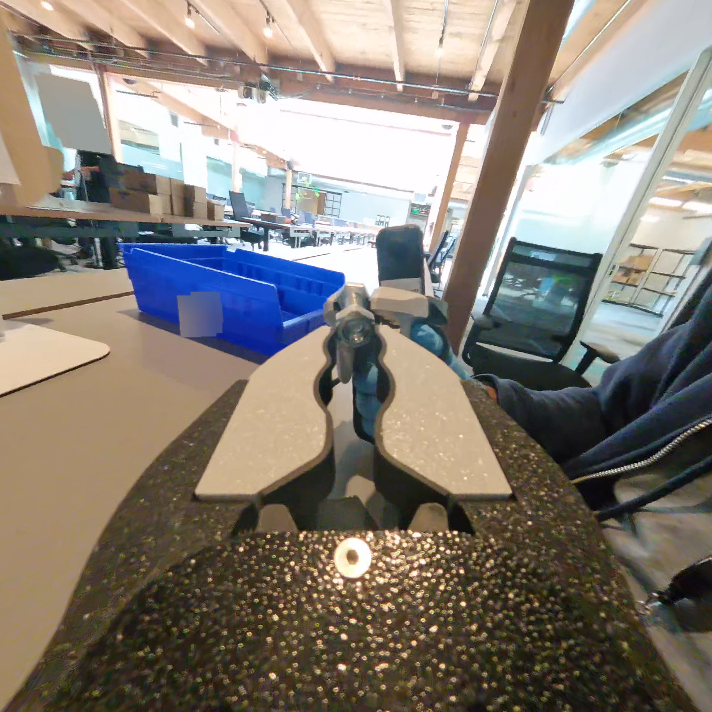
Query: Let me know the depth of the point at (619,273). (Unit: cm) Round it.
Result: 474
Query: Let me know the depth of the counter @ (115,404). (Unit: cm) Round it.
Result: 28
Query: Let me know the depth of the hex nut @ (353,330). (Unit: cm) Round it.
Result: 14
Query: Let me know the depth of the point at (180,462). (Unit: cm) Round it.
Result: 7
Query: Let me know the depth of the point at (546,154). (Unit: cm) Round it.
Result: 440
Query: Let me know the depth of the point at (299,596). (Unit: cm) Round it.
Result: 4
